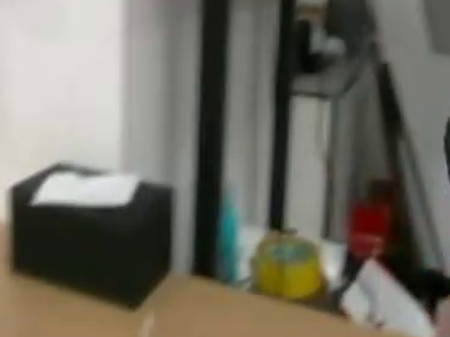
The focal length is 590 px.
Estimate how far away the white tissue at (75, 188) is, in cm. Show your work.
Actual span ≈ 13.4 cm
Endpoints: (39, 188), (135, 190)
Apparent span = √((135 − 39)² + (190 − 188)²) = 96 px
Depth = focal length × actual span / apparent span = 590 × 13.4 / 96 = 82.4 cm
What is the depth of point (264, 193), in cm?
155.5
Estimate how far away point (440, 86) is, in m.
2.791
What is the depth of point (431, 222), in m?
2.856
